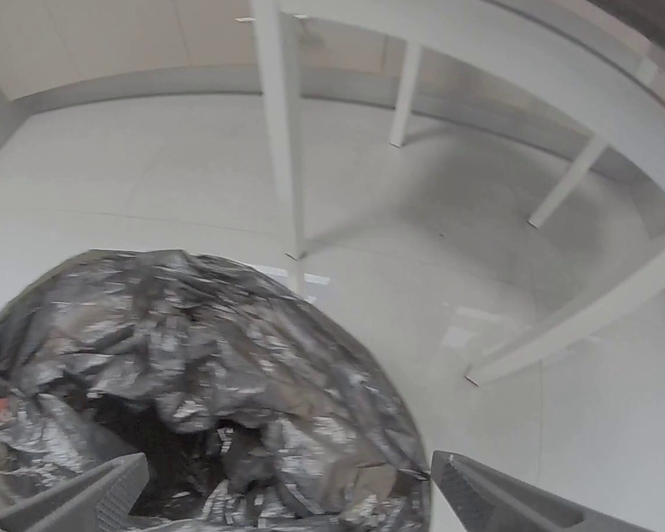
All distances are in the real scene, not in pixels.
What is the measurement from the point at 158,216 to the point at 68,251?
0.207 meters

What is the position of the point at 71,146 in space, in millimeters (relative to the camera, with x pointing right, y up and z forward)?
(-715, 366, 647)

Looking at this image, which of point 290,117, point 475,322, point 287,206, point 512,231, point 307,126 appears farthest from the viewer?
point 307,126

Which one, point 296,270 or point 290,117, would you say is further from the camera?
point 296,270

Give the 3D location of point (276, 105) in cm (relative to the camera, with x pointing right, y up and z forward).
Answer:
(-4.9, 15.4, 27.2)

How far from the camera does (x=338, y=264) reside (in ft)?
1.610

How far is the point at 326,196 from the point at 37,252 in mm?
617

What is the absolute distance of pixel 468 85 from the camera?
24.08 inches

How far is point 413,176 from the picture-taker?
0.615 metres

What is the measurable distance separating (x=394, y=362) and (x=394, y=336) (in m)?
0.038

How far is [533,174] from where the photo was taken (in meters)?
0.670

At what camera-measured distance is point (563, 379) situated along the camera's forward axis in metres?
0.420

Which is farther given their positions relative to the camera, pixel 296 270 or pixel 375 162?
pixel 375 162

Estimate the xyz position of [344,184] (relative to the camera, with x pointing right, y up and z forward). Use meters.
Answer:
(0.024, 0.157, 0.588)

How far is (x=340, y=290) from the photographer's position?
0.467 meters

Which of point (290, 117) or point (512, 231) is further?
point (512, 231)

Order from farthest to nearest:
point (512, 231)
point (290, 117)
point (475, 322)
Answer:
point (512, 231) → point (475, 322) → point (290, 117)

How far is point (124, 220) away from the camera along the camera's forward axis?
51.4cm

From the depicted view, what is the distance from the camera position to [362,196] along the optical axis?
1.884 feet

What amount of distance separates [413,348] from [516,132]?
652 mm

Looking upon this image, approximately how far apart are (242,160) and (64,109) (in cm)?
83.0

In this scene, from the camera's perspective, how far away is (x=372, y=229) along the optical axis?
0.534 metres

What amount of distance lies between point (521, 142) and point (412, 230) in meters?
0.488
